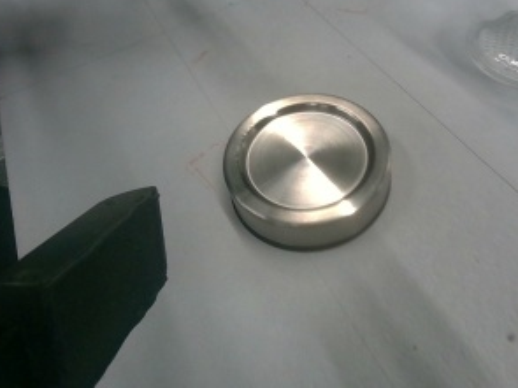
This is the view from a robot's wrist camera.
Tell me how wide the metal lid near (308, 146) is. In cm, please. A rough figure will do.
7 centimetres
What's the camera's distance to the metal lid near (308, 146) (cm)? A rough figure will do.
17 centimetres
